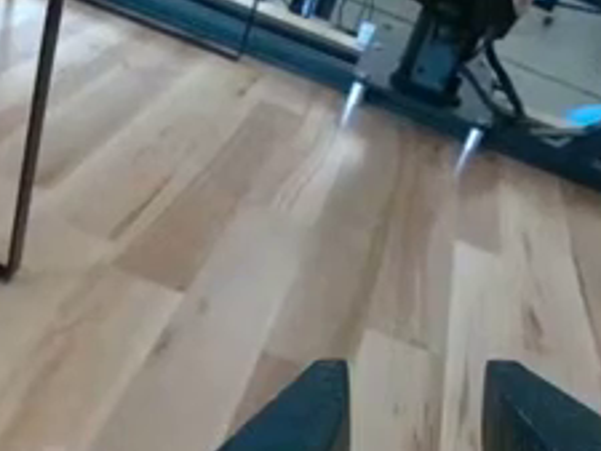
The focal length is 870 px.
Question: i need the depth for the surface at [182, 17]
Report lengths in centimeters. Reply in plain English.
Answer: Along the camera's viewing axis, the surface at [182, 17] is 76.2 cm out.

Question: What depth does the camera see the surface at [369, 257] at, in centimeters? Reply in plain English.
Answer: From the lens, the surface at [369, 257] is about 51.1 cm away.

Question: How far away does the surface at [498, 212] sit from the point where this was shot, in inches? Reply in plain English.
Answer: The z-distance from the camera to the surface at [498, 212] is 25.1 in.

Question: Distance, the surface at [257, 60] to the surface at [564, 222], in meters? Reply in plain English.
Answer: Measured in 3D, the distance from the surface at [257, 60] to the surface at [564, 222] is 0.298 m.

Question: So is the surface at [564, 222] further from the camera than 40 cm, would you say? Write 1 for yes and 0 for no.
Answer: 1

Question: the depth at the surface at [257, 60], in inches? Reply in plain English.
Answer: The surface at [257, 60] appears at a camera distance of 30.0 in.

